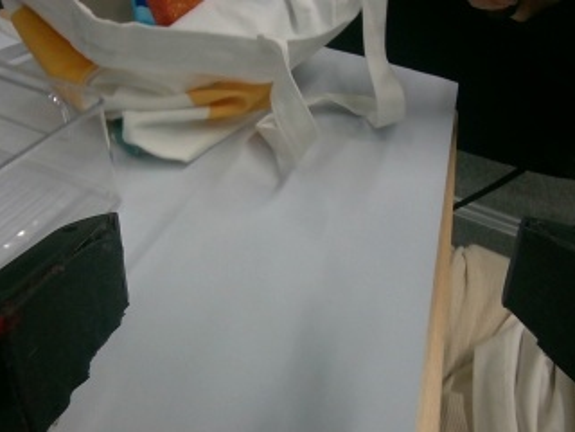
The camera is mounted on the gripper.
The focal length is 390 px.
**Estimate the camera's range to the spot at <566, 319>. (in mm) Digits only.**
75

**Which is farther from the spot the photo was taken from, the spot at <239, 58> or the spot at <419, 324>?**
spot at <239, 58>

**depth from camera for the spot at <209, 366>
(in mm) Digits only.**
195

